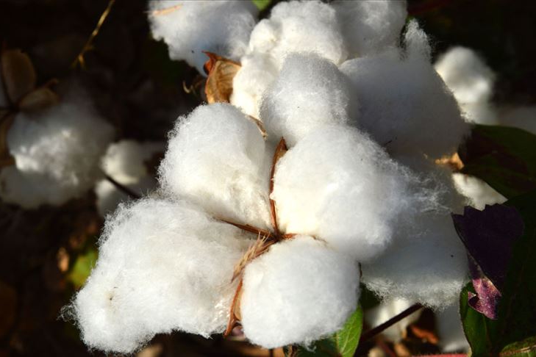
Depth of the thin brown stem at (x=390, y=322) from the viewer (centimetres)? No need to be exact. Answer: 27
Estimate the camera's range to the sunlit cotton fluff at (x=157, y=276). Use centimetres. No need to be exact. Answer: 23
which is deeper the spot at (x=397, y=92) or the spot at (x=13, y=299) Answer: spot at (x=13, y=299)
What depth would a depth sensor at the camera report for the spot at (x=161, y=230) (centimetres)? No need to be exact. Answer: 23
